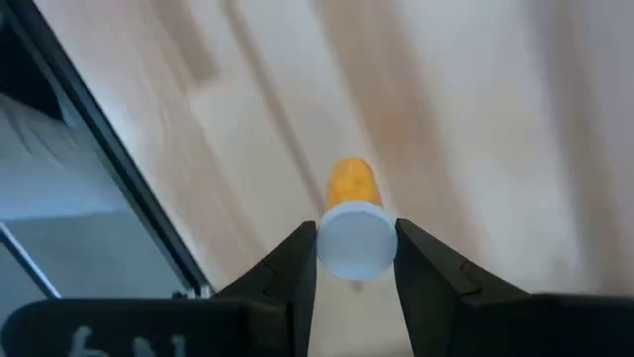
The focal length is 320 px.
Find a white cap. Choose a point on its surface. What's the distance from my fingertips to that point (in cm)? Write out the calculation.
Where the fingertips would meet: pixel (351, 234), depth ≈ 10.9 cm
White cap: pixel (358, 241), depth ≈ 9.8 cm
Ahead = object depth − fingertip depth = 9.8 − 10.9 = -1.1 cm
Right of the fingertips ≈ 0.1 cm
Down from the fingertips ≈ 0.0 cm
Total distance = √(ahead² + right² + down²) = √((-1.1)² + 0.1² + 0.0²) = 1.1 cm
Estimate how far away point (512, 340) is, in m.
0.047
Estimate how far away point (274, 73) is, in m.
0.168
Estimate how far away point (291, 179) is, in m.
0.189
